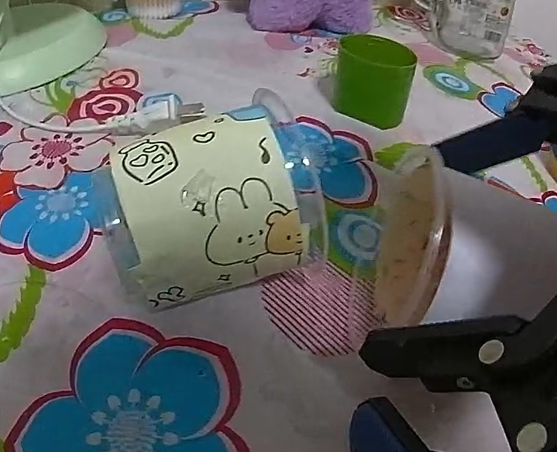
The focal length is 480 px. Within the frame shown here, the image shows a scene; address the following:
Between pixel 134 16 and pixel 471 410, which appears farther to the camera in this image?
pixel 134 16

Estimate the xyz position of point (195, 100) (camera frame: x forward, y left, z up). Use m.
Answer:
(0.302, 0.052, 0.083)

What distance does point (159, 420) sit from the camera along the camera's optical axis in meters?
0.152

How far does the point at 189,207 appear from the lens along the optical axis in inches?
5.95

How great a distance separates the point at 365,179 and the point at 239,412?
0.149 meters

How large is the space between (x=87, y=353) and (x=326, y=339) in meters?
0.093

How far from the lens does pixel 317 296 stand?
0.199 metres

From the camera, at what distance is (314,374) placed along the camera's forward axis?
0.173m

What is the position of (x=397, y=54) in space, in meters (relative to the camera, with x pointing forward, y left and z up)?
(0.298, -0.084, 0.112)

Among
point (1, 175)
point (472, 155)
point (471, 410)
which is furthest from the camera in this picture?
point (1, 175)

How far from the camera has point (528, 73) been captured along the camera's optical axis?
431 mm

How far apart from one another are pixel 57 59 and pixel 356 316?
11.24 inches

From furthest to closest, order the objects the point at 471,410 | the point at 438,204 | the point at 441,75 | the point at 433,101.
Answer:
the point at 441,75 → the point at 433,101 → the point at 471,410 → the point at 438,204

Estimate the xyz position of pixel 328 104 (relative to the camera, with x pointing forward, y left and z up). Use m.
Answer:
(0.315, -0.036, 0.081)

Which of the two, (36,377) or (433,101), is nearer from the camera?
(36,377)

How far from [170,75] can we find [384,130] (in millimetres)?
155

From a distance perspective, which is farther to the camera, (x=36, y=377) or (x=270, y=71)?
(x=270, y=71)

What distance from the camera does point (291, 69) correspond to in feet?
1.144

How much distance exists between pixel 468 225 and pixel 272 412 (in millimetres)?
91

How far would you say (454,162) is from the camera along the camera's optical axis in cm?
20.5

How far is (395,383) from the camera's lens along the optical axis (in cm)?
17.4

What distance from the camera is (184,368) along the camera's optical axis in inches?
6.60

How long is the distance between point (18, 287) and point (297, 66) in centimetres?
26.1
